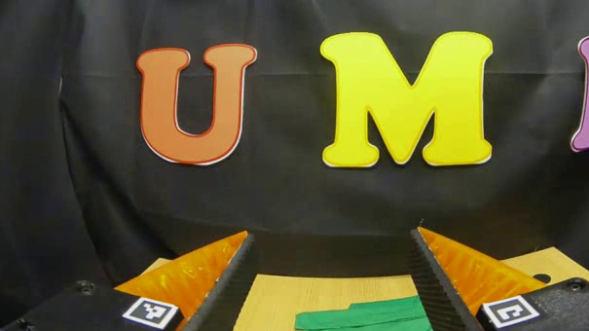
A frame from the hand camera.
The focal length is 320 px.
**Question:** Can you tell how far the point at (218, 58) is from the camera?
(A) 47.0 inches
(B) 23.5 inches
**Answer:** B

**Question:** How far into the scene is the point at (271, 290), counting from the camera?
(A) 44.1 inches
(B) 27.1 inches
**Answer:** B

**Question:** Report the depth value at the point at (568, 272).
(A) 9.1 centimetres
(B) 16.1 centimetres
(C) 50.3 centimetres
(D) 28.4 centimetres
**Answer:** C

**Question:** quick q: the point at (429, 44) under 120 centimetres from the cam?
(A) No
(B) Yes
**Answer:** B

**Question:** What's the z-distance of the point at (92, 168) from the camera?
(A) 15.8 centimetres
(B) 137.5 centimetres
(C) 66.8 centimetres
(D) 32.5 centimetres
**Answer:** C

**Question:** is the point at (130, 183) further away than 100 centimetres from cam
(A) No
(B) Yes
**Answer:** A

